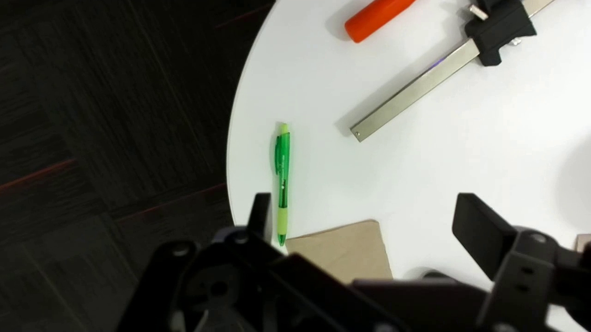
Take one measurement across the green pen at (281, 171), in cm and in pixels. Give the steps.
Actual span ≈ 13.3 cm
Opposite edges: (279, 243), (283, 123)
Span in the image = √((283 - 279)² + (243 - 123)²) = 120 px
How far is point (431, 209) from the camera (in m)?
0.36
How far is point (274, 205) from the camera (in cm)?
36.7
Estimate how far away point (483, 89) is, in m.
0.32
